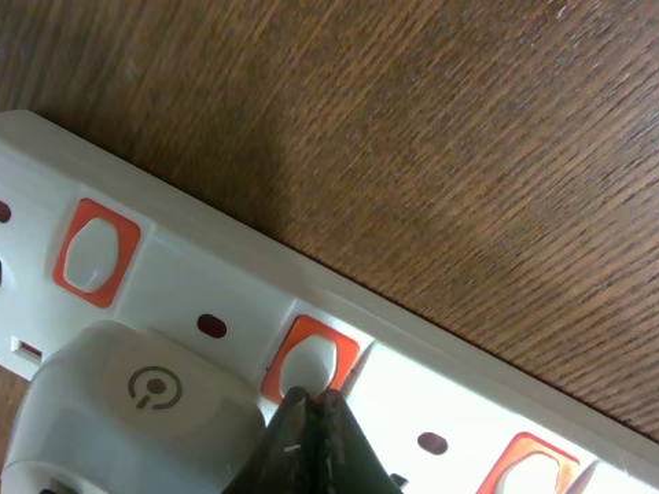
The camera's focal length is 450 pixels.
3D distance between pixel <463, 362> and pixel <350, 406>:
28 mm
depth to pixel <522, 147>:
90 mm
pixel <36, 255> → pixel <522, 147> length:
108 mm
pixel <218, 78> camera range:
98 mm
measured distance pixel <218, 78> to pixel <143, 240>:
39 mm
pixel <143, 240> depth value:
95 mm
